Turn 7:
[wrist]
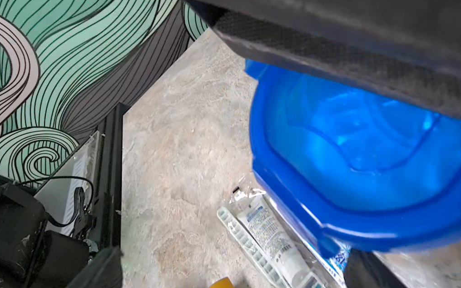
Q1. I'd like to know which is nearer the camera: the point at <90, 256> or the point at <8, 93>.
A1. the point at <90, 256>

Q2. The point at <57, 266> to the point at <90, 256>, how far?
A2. approximately 1.5 inches

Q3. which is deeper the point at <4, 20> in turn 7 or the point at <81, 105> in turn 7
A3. the point at <81, 105> in turn 7

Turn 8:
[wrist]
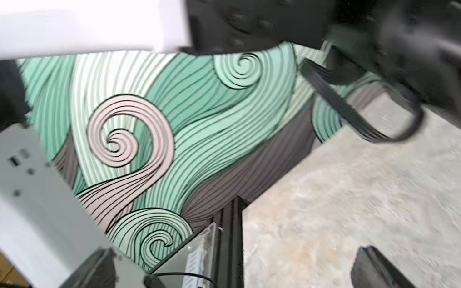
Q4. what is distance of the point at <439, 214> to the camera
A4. approximately 12.4 inches

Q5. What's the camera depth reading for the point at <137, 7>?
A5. approximately 5.8 inches

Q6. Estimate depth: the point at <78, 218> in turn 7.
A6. approximately 18.9 inches

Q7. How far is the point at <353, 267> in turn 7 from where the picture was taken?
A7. approximately 4.0 inches

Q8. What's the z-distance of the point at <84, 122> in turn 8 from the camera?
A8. approximately 23.0 inches

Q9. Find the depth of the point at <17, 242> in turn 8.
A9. approximately 10.1 inches

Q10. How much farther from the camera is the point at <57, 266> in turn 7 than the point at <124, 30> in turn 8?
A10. 8.6 inches

